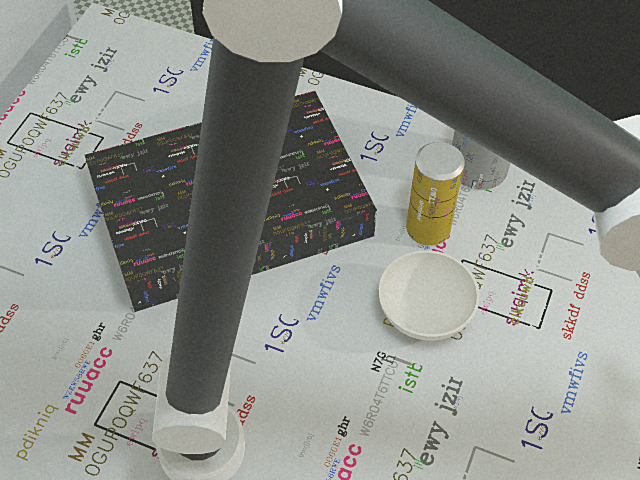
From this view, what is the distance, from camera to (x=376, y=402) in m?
1.055

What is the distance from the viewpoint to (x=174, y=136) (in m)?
1.188

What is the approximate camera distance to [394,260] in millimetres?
1111

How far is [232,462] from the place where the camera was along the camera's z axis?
98.2 cm

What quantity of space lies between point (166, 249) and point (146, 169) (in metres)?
0.117

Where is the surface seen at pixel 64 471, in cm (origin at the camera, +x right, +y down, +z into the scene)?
(-25.9, 23.5, 100.8)

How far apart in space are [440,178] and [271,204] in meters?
0.199

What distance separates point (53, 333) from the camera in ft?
3.601

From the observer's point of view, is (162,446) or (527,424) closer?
(162,446)

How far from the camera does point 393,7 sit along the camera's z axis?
1.658 feet

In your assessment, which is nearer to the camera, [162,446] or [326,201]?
[162,446]

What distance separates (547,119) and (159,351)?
25.26 inches

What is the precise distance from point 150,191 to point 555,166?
65.9cm

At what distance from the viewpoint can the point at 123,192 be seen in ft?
3.739

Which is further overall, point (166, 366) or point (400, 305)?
point (400, 305)

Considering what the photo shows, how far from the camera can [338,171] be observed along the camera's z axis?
116.1 cm

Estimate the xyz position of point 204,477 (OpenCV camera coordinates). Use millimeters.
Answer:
(-113, 233, 972)
